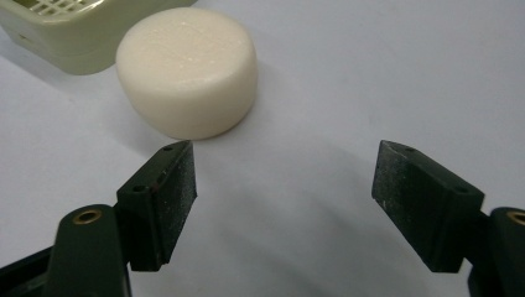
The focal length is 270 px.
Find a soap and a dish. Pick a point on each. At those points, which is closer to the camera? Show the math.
Soap: at (188, 68), depth ~ 11.4 cm
Dish: at (50, 25), depth ~ 13.6 cm
Compare the depths: 11.4 < 13.6
Closer to the camera: soap
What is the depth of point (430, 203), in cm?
7.0
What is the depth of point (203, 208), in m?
0.122
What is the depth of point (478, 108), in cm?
15.5
